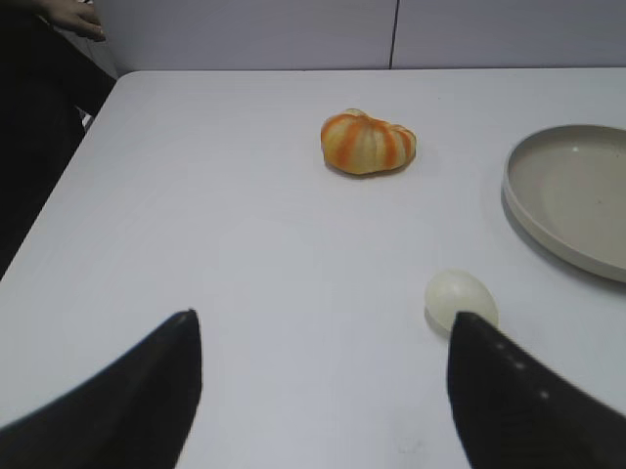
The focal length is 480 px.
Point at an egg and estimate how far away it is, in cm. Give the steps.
Location: (458, 296)
Opposite edges: (424, 309), (490, 293)
Size in the image = sqrt((490 - 424)**2 + (309 - 293)**2) = 68 px
Physical size ~ 5.2 cm
Depth = focal length * physical size / size in the image = 480 * 5.2 / 68 = 36.7 cm
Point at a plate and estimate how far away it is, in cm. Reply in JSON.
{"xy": [558, 234], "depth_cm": 45.5}
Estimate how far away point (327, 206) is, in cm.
49.3
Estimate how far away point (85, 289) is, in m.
0.44
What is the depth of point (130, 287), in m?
0.44
